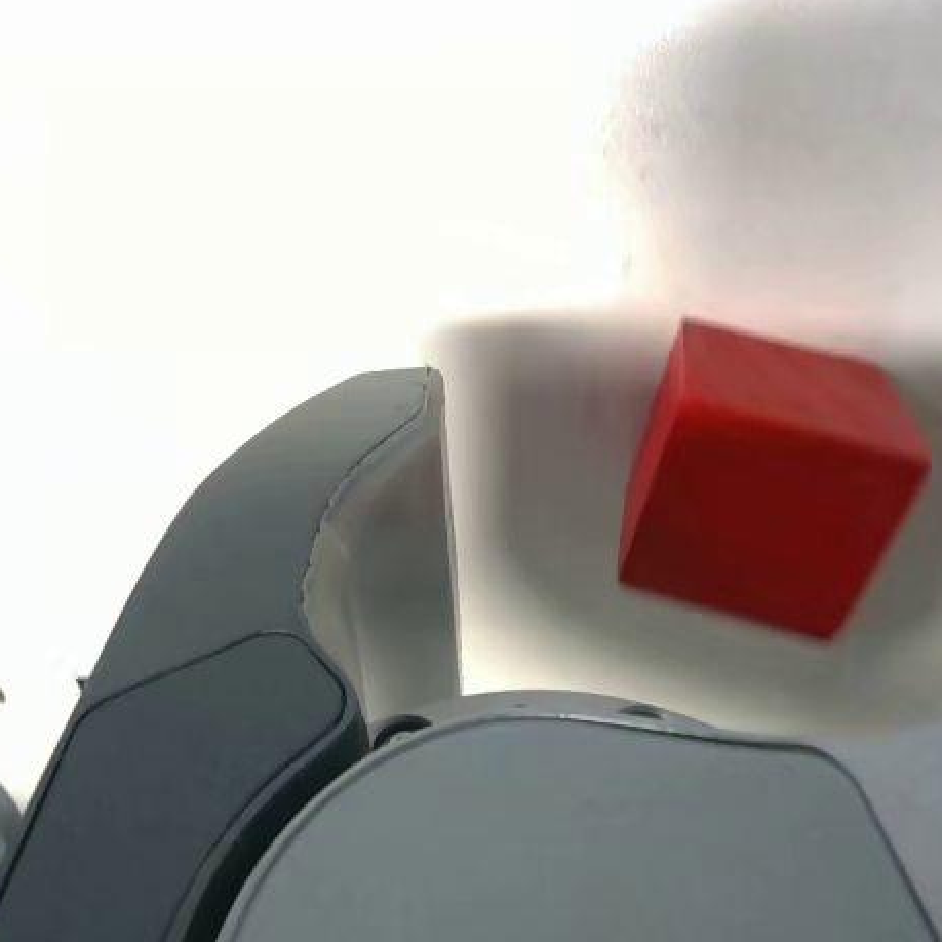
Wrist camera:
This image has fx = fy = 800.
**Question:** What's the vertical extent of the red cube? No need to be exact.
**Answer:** About 0.04 meters.

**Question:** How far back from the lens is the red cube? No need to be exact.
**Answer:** About 0.13 meters.

